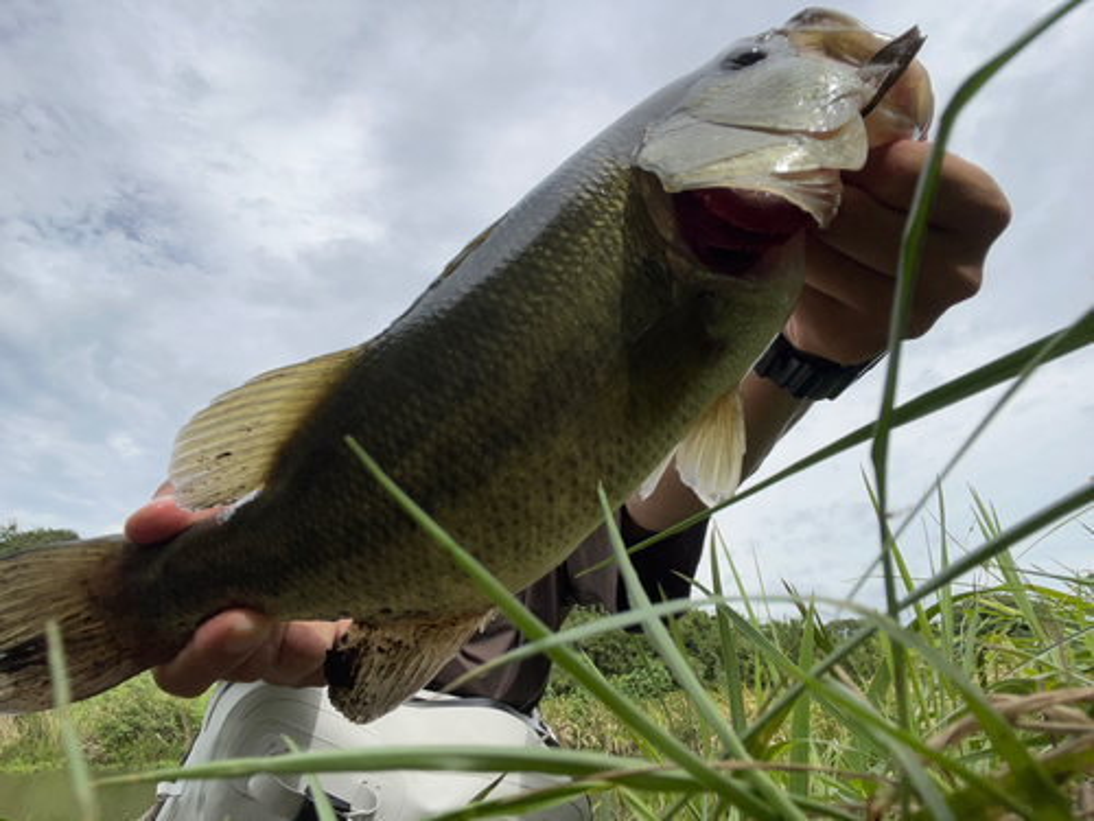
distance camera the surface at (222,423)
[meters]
0.288 m.
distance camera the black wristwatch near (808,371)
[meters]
0.377 m.
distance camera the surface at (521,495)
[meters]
0.258 m.
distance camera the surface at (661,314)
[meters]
0.258 m.
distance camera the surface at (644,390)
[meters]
0.259 m.
